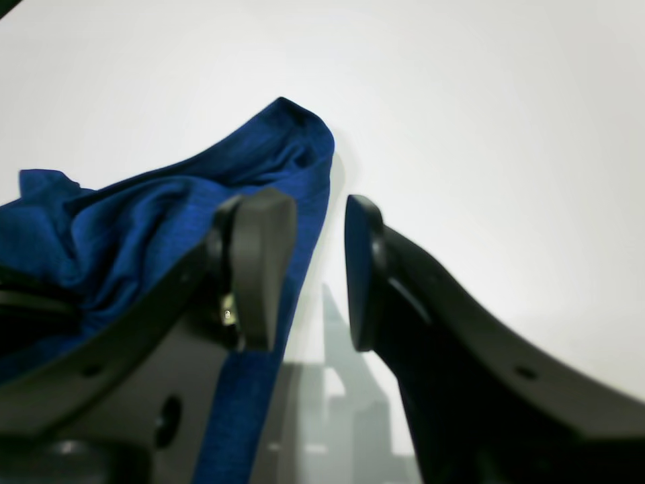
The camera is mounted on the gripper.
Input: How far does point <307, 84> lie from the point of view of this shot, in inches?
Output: 9.7 inches
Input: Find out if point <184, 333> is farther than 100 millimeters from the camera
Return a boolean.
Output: false
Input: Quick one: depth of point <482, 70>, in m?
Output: 0.228 meters
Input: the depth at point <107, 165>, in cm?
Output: 25.7 centimeters
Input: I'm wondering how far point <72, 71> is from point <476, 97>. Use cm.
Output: 29.7 centimeters
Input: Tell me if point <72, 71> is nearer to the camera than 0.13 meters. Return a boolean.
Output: false
